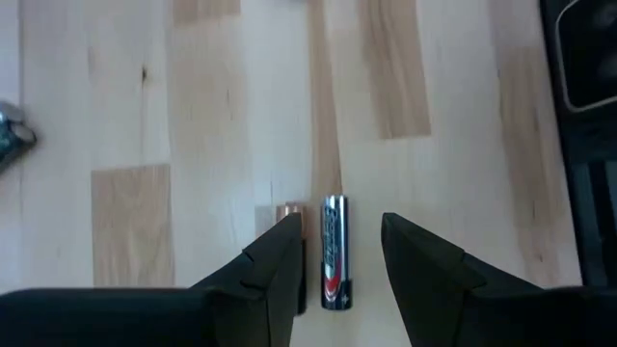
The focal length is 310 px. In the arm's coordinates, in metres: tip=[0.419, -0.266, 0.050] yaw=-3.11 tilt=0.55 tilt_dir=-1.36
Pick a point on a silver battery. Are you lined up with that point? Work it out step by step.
Silver battery: at (332, 253)
Going straight down, the gripper lands at: (341, 232)
Gap right in the picture ≈ -0.004 m
Gap up in the picture ≈ -0.009 m
Picture right, in the arm's axes = (cos(yaw), sin(yaw)) = (cos(-3.11), sin(-3.11)) = (-1.000, -0.032)
Picture up, in the arm's axes = (-sin(yaw), cos(yaw)) = (0.032, -1.000)
Move = gap right × picture right + gap up × picture up = -0.004 × (-1.000, -0.032) + (-0.009) × (0.032, -1.000) = (0.004, 0.009) m
New position = tip + move = (0.419, -0.266) + (0.004, 0.009) = (0.423, -0.257) m
Distance to move = √(0.004² + 0.009²) = 0.010 m
Lined up (within 0.02 m)? 0.010 < 0.02, so yes
